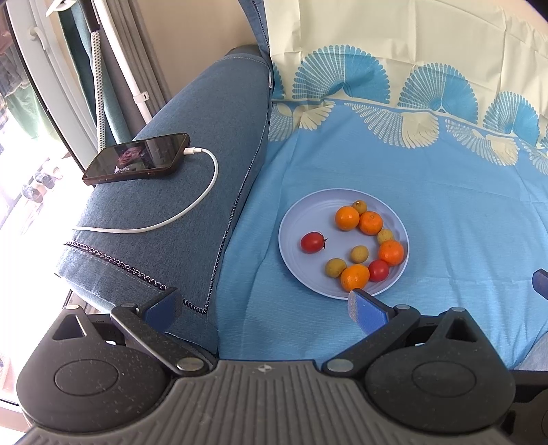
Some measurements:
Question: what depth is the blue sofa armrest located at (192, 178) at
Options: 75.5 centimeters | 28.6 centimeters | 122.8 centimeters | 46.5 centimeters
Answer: 28.6 centimeters

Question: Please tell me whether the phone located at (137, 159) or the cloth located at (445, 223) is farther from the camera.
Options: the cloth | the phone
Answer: the cloth

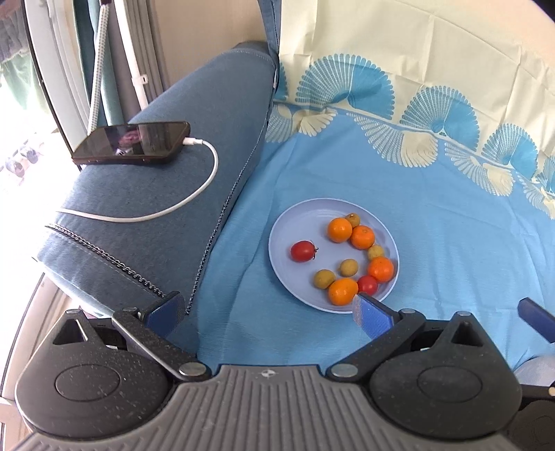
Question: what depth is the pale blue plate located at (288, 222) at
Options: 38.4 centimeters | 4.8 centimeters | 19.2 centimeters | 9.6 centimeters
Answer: 38.4 centimeters

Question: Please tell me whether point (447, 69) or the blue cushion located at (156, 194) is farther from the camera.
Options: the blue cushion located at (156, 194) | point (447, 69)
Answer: point (447, 69)

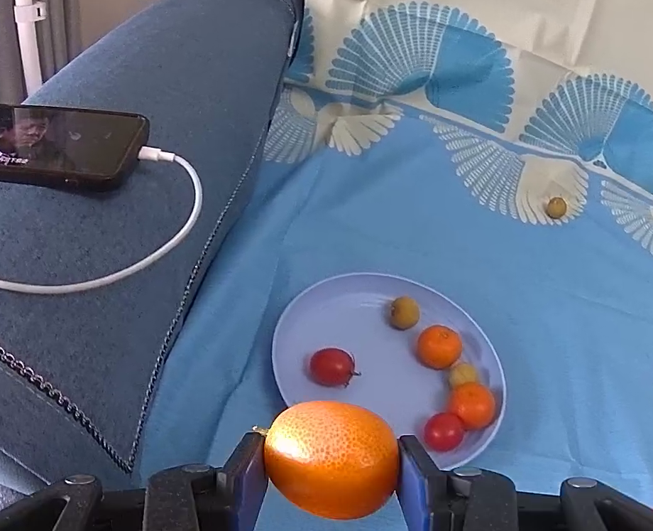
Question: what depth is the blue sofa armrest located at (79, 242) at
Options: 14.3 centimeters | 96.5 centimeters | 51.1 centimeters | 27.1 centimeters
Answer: 27.1 centimeters

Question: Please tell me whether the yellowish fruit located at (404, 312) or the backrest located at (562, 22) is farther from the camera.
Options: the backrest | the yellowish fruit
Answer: the backrest

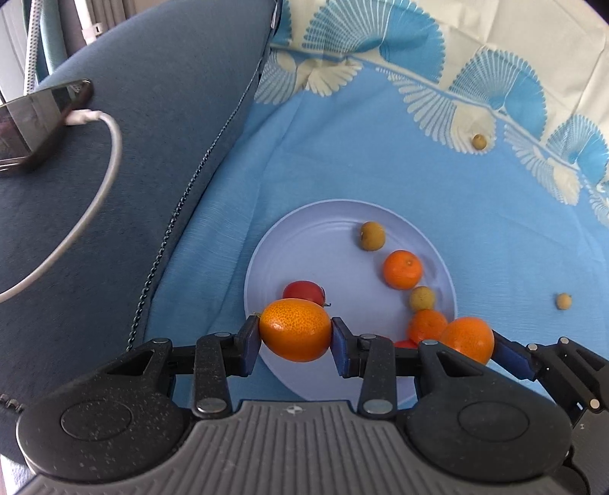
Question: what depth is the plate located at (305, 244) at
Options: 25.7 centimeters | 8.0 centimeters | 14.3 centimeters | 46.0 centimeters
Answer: 25.7 centimeters

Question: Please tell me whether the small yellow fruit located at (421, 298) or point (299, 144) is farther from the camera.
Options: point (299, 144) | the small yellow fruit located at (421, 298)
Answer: point (299, 144)

